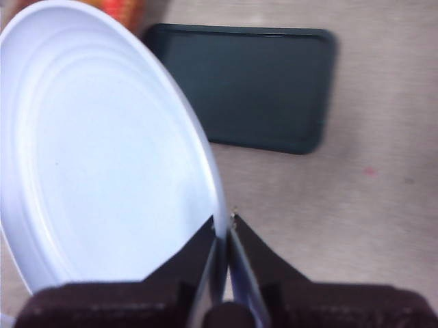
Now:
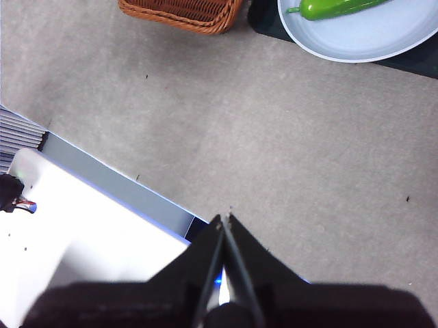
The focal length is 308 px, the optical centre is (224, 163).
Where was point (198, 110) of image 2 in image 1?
hidden
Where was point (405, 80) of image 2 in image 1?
[271, 160]
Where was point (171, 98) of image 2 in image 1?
hidden
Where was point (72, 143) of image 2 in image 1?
out of view
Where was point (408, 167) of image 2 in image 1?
[292, 245]
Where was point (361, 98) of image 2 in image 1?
[236, 182]
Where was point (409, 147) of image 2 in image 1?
[289, 225]
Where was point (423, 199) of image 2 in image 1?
[313, 277]
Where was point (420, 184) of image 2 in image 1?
[307, 261]
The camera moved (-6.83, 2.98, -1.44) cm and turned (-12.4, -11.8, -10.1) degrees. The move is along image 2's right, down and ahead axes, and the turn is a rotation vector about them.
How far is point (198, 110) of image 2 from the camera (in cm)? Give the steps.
Match in image 1: hidden, so can't triangulate
Depth ≈ 44.0 cm
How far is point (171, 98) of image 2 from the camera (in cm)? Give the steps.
Match in image 1: hidden, so can't triangulate
Depth ≈ 46.1 cm
